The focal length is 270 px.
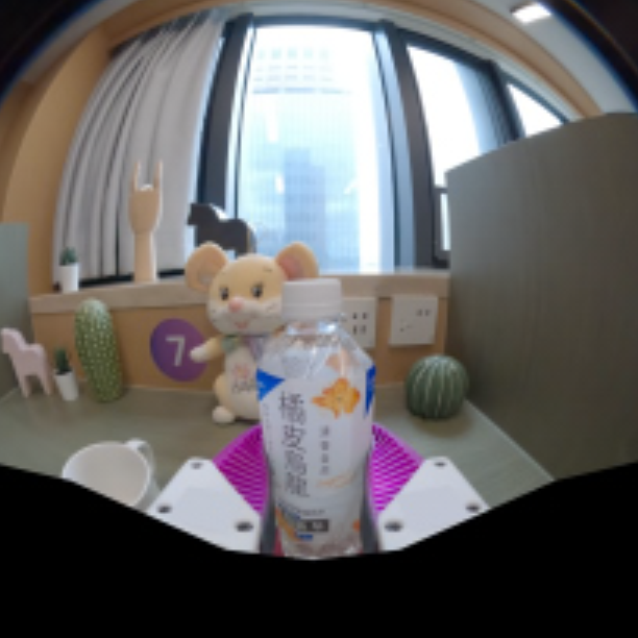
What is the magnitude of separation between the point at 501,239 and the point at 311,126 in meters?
0.990

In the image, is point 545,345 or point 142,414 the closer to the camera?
point 545,345

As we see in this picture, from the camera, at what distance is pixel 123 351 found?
43.3cm

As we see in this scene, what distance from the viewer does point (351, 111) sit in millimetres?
955

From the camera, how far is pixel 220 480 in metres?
0.086

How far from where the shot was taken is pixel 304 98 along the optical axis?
2.975ft

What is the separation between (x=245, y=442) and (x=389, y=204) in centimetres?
115.4

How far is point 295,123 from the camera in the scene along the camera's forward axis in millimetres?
929

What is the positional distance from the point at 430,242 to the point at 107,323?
3.447ft

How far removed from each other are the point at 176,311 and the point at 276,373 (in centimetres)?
40.4

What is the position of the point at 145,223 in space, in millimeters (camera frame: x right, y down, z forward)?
(-373, -204, 476)

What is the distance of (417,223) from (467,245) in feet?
2.057

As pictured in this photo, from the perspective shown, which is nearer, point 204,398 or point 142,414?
point 142,414

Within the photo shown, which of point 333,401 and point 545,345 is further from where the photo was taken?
point 545,345

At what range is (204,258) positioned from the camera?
1.169 feet

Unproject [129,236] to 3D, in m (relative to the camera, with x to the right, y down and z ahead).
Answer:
(-0.556, -0.241, 0.635)

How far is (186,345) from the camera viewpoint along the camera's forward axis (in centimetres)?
44.1

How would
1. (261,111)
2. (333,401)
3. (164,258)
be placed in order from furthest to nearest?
(261,111) → (164,258) → (333,401)

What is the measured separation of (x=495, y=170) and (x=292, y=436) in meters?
0.403

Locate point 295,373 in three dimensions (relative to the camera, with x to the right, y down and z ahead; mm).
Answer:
(-9, 20, 101)

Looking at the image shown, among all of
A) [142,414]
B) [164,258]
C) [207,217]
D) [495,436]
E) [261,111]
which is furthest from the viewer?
[261,111]

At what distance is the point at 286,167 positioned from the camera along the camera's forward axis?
965 mm

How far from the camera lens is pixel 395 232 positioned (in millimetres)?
1100
